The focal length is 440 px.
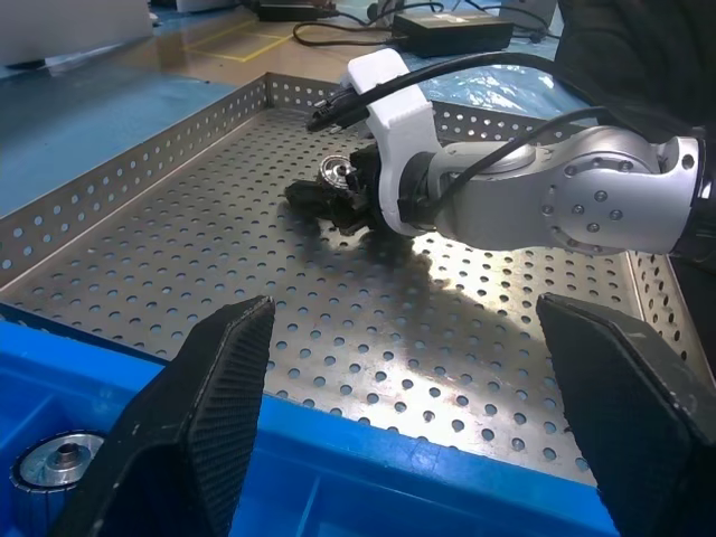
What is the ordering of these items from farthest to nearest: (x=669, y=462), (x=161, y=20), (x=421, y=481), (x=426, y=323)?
(x=161, y=20) > (x=426, y=323) > (x=421, y=481) > (x=669, y=462)

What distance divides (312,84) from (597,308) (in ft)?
1.641

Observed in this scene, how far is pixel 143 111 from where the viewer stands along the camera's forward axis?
0.513m

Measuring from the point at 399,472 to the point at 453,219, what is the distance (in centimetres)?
17.9

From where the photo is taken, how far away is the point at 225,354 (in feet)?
0.250

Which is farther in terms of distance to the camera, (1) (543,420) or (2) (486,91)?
(2) (486,91)

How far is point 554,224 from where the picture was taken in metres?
0.240

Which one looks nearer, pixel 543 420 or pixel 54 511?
pixel 54 511

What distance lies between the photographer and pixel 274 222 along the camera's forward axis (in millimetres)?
346

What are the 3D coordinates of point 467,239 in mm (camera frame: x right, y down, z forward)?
(72, -19, 281)

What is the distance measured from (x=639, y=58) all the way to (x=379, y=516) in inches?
26.43

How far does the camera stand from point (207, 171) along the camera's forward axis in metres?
0.403

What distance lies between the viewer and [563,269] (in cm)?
31.4

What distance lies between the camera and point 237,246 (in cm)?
31.9

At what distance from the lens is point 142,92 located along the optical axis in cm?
56.0

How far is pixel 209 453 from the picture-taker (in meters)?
0.067

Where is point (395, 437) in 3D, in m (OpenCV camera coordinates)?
(0.014, 0.055, 0.145)

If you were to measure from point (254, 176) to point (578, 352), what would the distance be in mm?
359

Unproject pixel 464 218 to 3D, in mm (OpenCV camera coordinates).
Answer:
(68, -32, 273)

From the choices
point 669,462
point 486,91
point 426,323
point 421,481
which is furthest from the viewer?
point 486,91

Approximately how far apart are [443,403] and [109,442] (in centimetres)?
18.9

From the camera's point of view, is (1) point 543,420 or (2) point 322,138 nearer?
(1) point 543,420

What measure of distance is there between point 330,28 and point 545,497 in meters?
0.935
